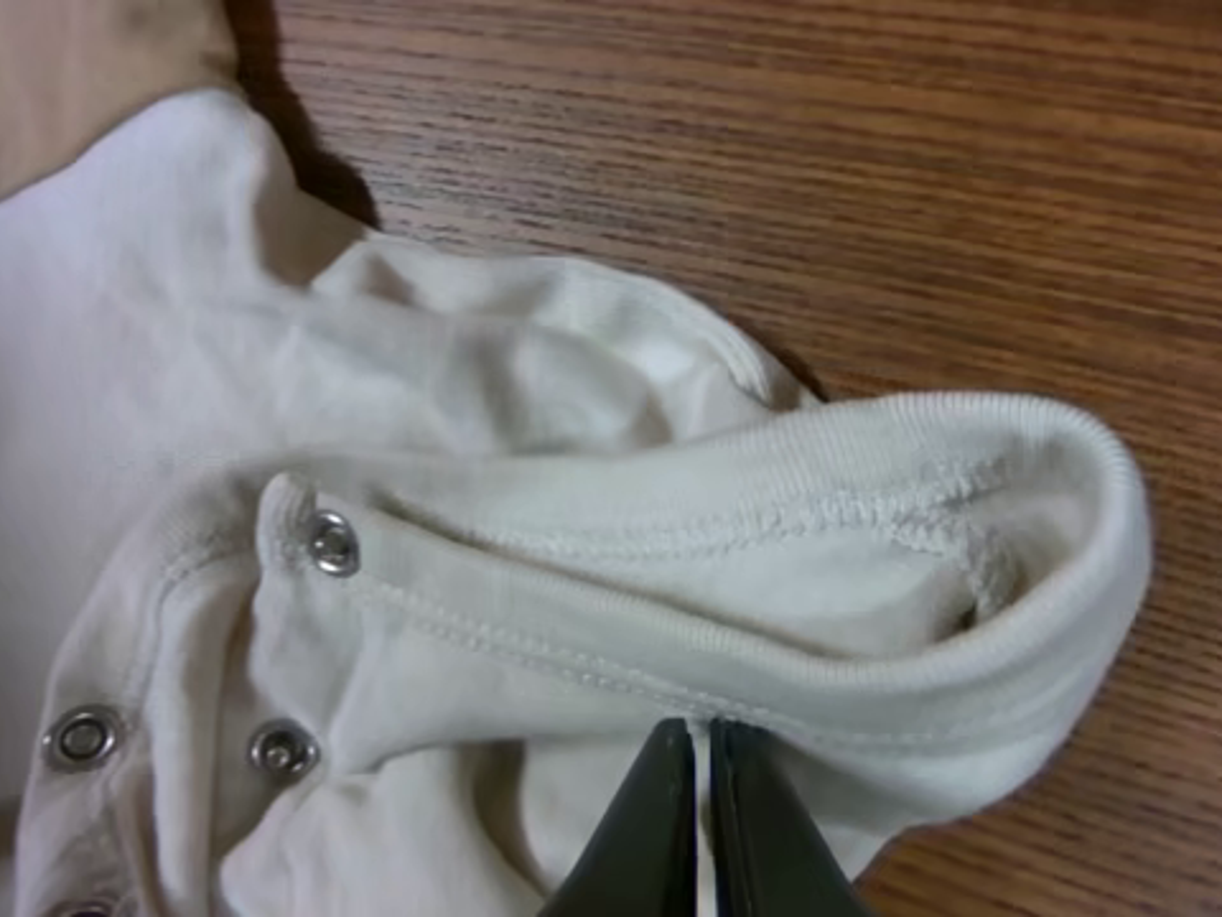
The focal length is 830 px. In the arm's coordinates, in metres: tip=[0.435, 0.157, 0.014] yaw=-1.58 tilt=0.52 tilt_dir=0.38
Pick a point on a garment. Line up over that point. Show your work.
Garment: at (658, 538)
Going straight down, the gripper lands at: (753, 712)
Offset right in the picture ≈ -0.011 m
Offset up in the picture ≈ 0.025 m
Picture right, in the arm's axes = (cos(yaw), sin(yaw)) = (cos(-1.58), sin(-1.58)) = (-0.009, -1.000)
Picture up, in the arm's axes = (-sin(yaw), cos(yaw)) = (1.000, -0.009)
Move = offset right × picture right + offset up × picture up = -0.011 × (-0.009, -1.000) + 0.025 × (1.000, -0.009) = (0.025, 0.011) m
New position = tip + move = (0.435, 0.157) + (0.025, 0.011) = (0.460, 0.168) m
Distance to move = √(0.025² + 0.011²) = 0.027 m
Lined up to begin with (within 0.02 m)? 0.027 ≥ 0.02, so no
